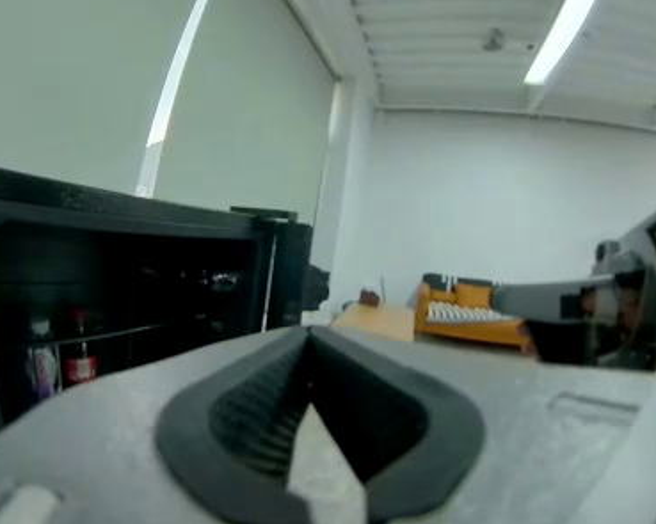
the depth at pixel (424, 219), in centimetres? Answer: Roughly 328.1 centimetres.
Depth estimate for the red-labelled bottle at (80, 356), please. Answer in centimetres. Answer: Roughly 36.8 centimetres.
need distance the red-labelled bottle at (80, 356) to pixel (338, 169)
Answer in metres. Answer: Roughly 2.378 metres.
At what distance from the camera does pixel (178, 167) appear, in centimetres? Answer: Roughly 96.1 centimetres.
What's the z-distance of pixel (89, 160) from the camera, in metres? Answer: Roughly 0.616 metres.
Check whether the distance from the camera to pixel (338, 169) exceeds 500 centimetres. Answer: No.
